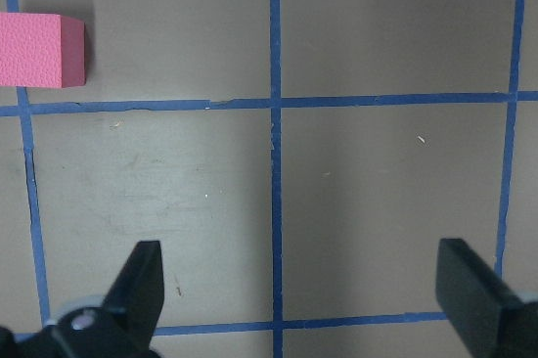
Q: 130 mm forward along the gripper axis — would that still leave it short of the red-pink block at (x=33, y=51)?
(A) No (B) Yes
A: B
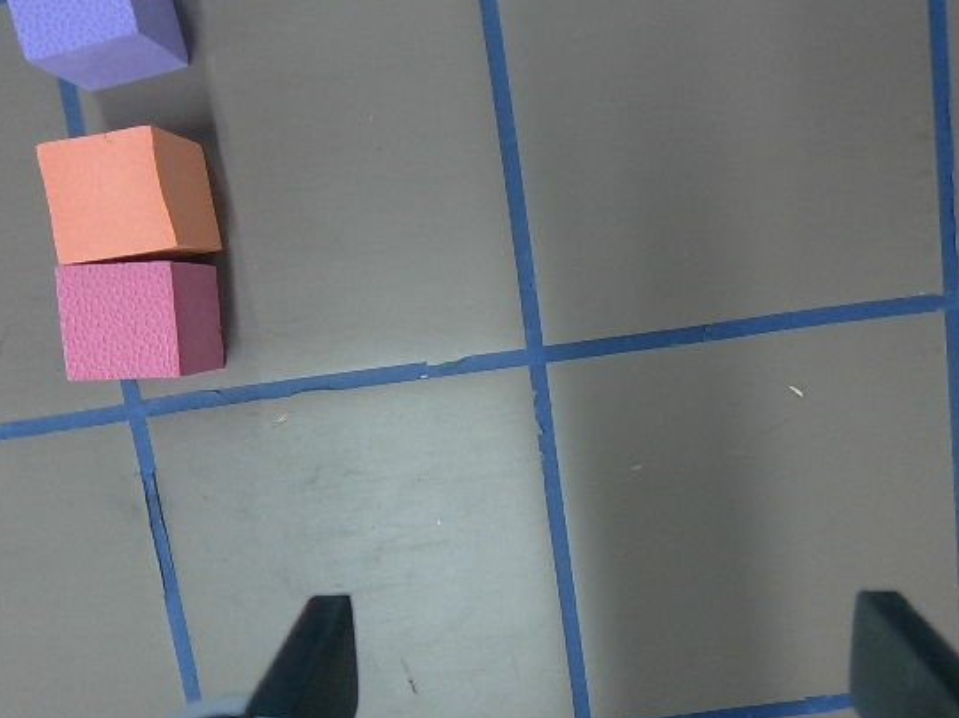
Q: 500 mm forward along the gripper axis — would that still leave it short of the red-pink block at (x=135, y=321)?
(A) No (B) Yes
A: A
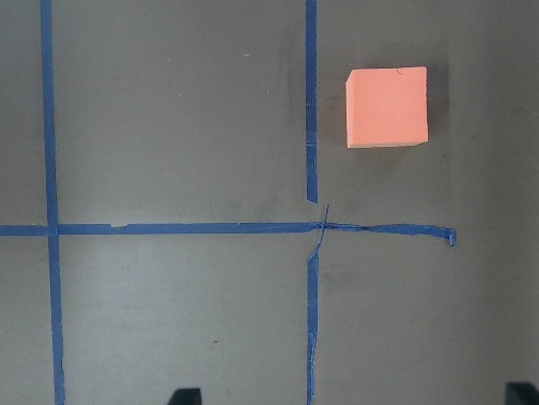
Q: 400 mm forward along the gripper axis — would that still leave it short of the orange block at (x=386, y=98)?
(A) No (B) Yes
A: A
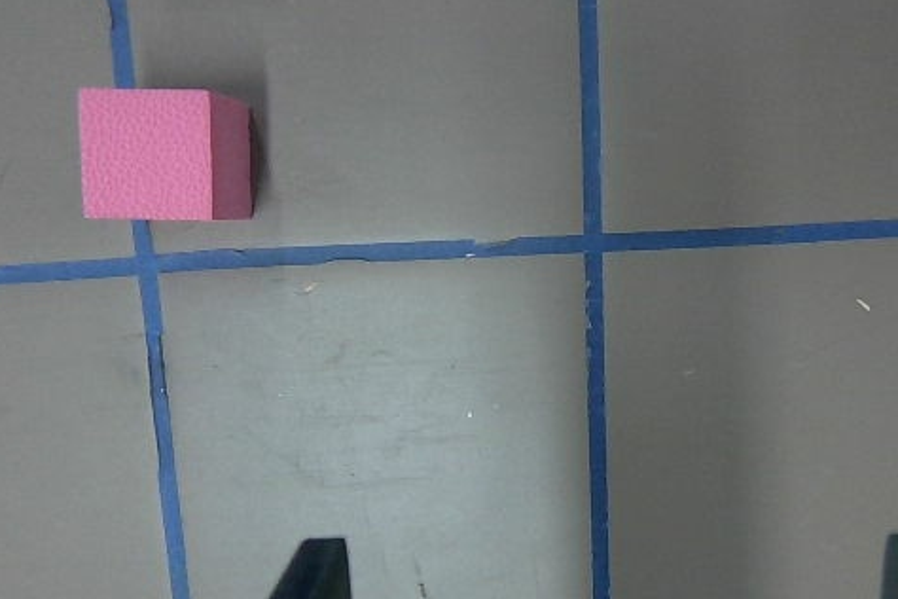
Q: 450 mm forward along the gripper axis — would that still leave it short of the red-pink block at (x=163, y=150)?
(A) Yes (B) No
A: B
